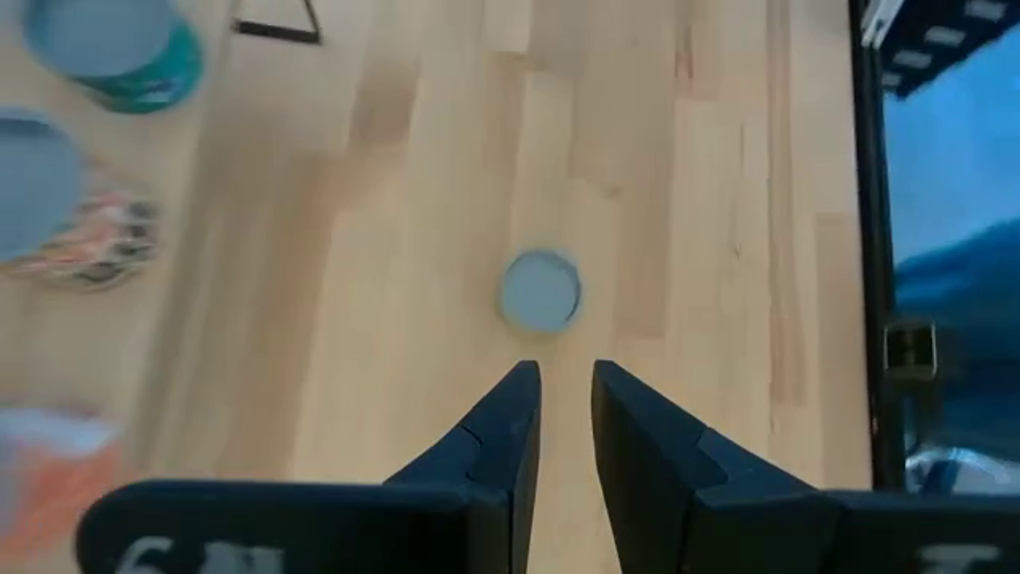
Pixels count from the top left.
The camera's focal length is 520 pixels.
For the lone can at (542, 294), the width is 64 mm.
